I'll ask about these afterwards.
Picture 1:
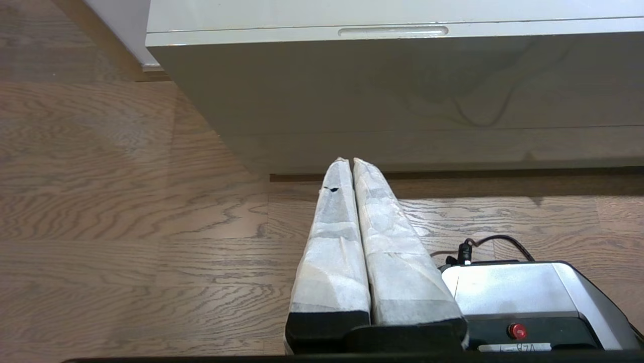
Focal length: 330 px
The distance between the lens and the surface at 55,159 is 1008 millimetres.
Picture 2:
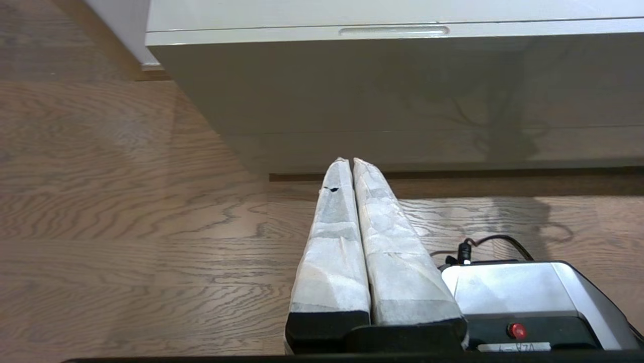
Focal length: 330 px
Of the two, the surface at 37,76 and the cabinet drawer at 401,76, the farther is the surface at 37,76.
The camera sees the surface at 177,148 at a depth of 1001 millimetres.
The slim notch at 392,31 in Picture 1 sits 369 millimetres from the camera.
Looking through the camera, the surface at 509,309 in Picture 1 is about 618 millimetres away.
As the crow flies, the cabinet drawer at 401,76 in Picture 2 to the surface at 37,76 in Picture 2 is 1252 millimetres.
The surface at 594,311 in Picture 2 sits 613 millimetres from the camera.
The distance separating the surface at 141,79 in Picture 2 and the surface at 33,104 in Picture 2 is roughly 357 millimetres.
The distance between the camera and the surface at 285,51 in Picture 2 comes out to 380 millimetres.
